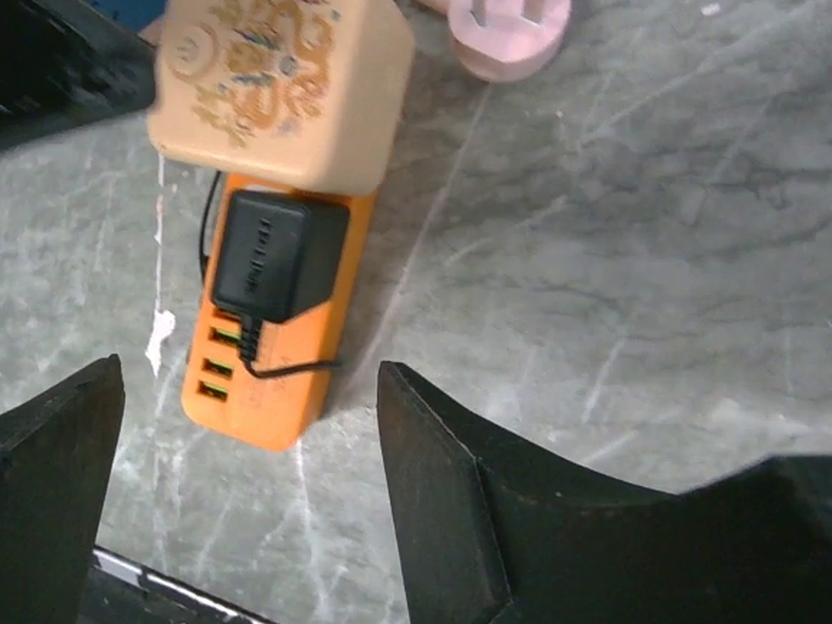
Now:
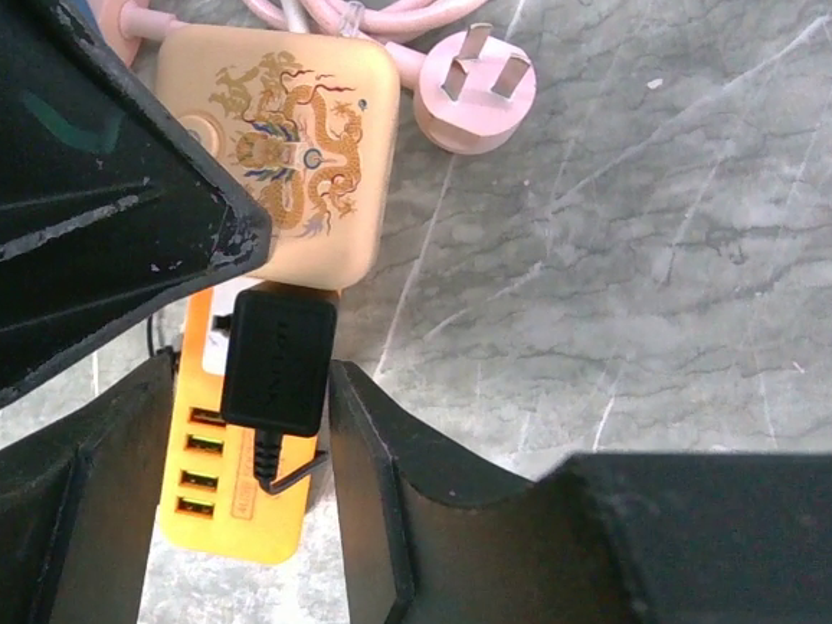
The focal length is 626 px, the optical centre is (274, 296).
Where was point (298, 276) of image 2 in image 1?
[270, 176]
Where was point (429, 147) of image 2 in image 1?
[465, 76]
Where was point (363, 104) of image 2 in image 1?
[335, 15]
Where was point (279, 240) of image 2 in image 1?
[256, 138]
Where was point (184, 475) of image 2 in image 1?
[206, 362]
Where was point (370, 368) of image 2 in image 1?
[389, 290]
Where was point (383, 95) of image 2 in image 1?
[356, 7]
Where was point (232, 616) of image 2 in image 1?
[252, 500]
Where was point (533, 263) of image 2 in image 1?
[556, 197]
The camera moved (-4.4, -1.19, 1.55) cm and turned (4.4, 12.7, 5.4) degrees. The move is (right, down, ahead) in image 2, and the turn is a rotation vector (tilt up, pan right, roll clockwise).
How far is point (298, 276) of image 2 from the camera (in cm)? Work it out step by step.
Same point in image 1: (270, 176)
Lens distortion: small
Without the rotation = (270, 176) rotated by (-4.4, -12.7, -5.4) degrees = (120, 230)
Shift in x = 120 − 298 = -178 px
Pixels from centre = 120 − 274 = -154 px
Depth = (focal length × move right − pixels from centre × move ahead) ÷ shift = (626 × (-4.4) − (-154) × 1.55) ÷ (-178) = (-2754.4 − (-238.7)) ÷ (-178) = -2515.7 ÷ (-178) = 14.1 cm
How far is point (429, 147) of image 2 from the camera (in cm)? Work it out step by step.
Same point in image 1: (465, 76)
Lens distortion: small
Without the rotation = (465, 76) rotated by (-4.4, -12.7, -5.4) degrees = (300, 126)
Shift in x = 300 − 429 = -129 px
Pixels from centre = 300 − 274 = 26 px
Depth = (focal length × move right − pixels from centre × move ahead) ÷ shift = (626 × (-4.4) − 26 × 1.55) ÷ (-129) = (-2754.4 − 40.3) ÷ (-129) = -2794.7 ÷ (-129) = 21.7 cm
